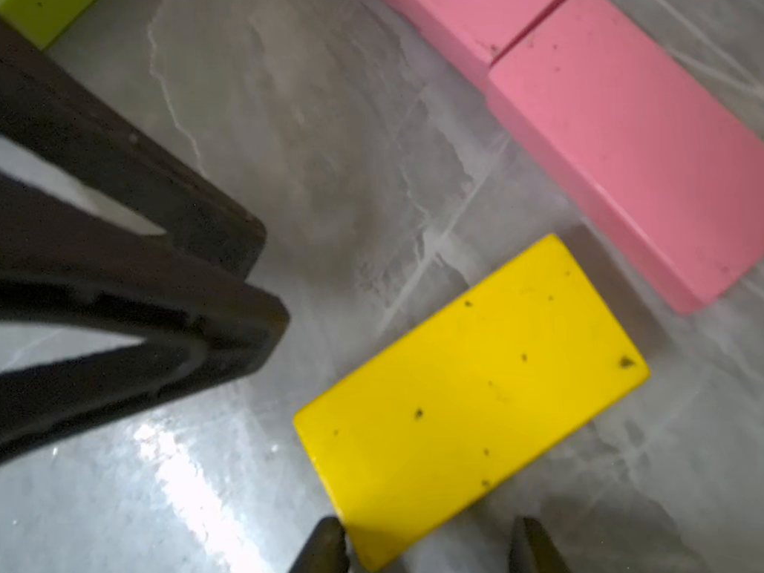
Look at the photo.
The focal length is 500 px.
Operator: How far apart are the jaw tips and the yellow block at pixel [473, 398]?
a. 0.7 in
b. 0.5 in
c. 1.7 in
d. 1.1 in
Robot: d
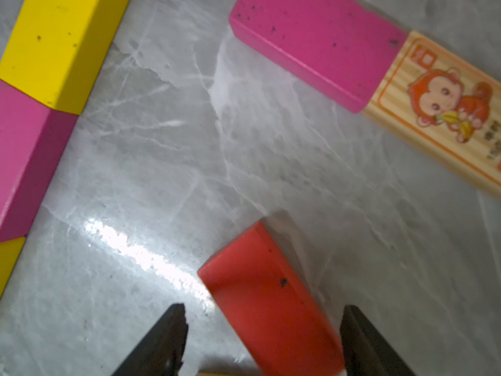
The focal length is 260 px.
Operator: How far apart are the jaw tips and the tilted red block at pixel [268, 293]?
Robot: 0.4 in
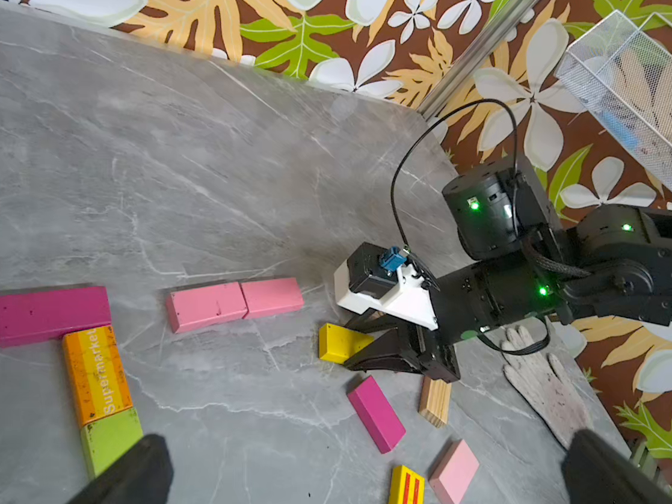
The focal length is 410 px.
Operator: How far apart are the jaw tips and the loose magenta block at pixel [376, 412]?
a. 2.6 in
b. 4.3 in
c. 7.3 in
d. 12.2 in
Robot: d
